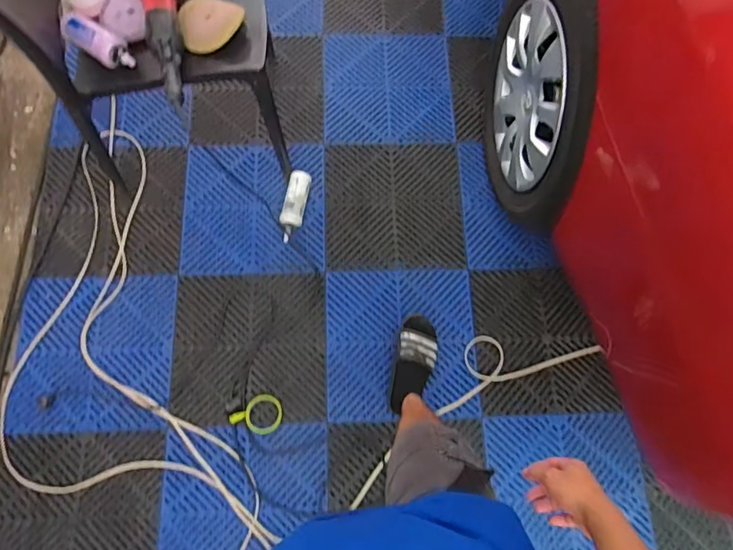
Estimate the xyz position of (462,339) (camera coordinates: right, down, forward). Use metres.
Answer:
(0.253, 0.170, 1.352)

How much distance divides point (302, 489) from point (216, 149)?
96.4cm

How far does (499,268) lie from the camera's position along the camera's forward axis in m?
1.43

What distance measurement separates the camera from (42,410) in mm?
1265

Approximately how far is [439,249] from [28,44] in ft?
3.32

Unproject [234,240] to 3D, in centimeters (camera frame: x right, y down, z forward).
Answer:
(-36.3, -9.4, 140.9)

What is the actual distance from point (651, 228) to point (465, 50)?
1.07 meters

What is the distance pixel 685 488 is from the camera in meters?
0.85

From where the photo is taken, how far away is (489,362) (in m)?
1.33

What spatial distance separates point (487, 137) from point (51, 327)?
4.218 ft

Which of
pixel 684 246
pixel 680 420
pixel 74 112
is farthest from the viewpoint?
pixel 74 112

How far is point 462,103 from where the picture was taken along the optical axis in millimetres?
1561

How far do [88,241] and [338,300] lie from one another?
70.9 centimetres

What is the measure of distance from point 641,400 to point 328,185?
3.116 feet

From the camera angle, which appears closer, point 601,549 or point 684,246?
point 601,549

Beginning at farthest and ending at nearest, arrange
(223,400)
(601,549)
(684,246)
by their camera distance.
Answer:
(223,400) > (684,246) > (601,549)

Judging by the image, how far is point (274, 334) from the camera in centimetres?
134.0

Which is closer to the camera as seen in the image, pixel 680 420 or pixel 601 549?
pixel 601 549

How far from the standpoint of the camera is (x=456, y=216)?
1462 mm

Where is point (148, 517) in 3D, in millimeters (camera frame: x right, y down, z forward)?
(-515, 573, 1209)

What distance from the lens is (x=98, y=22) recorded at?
1.08 metres

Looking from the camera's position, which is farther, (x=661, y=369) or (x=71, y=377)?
(x=71, y=377)

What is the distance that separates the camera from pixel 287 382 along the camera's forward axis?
4.303 feet
